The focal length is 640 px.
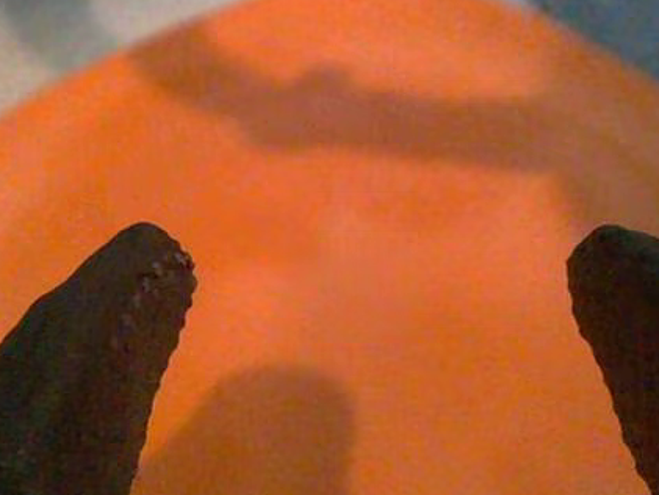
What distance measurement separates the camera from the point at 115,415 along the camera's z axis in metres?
0.073

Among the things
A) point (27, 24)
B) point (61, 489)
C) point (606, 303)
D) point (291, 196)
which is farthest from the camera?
point (27, 24)

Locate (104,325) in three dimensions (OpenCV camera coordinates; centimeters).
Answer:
(-2.6, 0.9, 7.2)

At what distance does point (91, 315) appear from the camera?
0.240 ft

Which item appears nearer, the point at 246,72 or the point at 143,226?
the point at 143,226

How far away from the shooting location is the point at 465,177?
17.5 centimetres

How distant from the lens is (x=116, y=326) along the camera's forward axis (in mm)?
74

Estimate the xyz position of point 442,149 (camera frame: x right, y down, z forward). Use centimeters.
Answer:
(3.2, -2.8, 18.2)

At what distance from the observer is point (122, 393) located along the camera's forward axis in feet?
0.247

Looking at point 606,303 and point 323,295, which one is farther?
point 323,295

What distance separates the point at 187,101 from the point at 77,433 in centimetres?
14.1

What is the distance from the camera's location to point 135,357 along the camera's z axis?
79mm

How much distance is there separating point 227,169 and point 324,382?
2.89 inches

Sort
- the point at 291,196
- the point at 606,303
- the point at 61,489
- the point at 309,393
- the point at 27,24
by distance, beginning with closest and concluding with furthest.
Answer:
the point at 61,489 < the point at 606,303 < the point at 309,393 < the point at 291,196 < the point at 27,24

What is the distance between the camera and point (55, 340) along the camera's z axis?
69 mm

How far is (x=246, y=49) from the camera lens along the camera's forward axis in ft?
0.662

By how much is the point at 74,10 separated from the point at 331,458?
21.7cm

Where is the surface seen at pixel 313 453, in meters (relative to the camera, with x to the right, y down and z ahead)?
(-0.003, 0.038, 0.118)

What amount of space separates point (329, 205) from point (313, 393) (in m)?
0.058

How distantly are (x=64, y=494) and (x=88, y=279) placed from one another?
0.094 ft

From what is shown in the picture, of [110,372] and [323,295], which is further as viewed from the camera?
[323,295]

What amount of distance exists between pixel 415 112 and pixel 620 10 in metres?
0.125

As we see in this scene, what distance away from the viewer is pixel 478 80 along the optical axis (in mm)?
198
